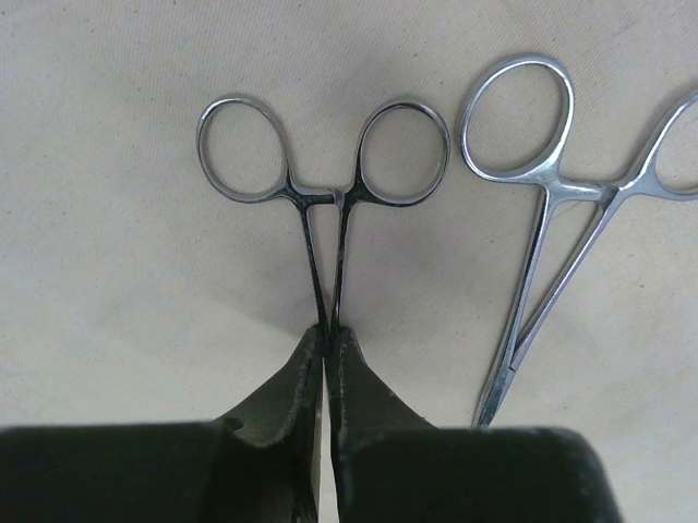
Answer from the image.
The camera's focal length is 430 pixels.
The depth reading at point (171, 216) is 0.121 m.
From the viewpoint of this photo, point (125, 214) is 0.121 m away.
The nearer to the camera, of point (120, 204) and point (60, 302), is point (120, 204).
